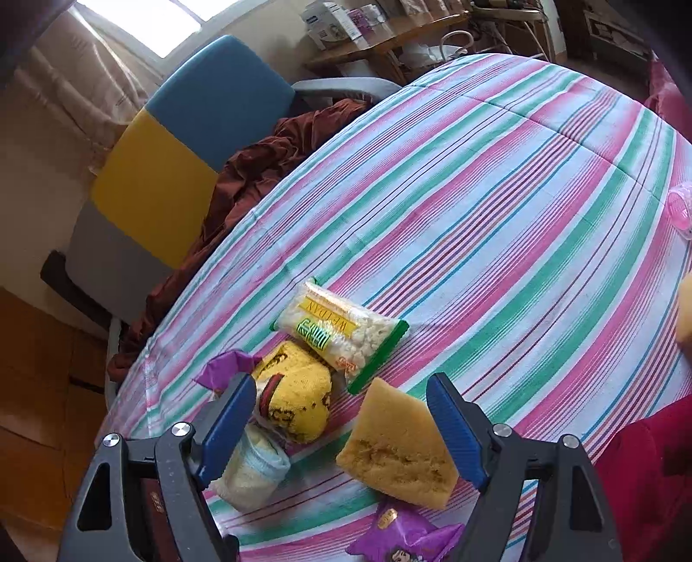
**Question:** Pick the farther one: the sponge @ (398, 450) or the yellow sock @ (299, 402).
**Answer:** the yellow sock

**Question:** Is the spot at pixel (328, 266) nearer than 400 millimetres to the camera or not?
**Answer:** yes

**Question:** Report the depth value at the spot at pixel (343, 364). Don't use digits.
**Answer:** one hundred seventy-five millimetres

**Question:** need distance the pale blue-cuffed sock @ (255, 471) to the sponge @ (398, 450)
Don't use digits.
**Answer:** one hundred eight millimetres

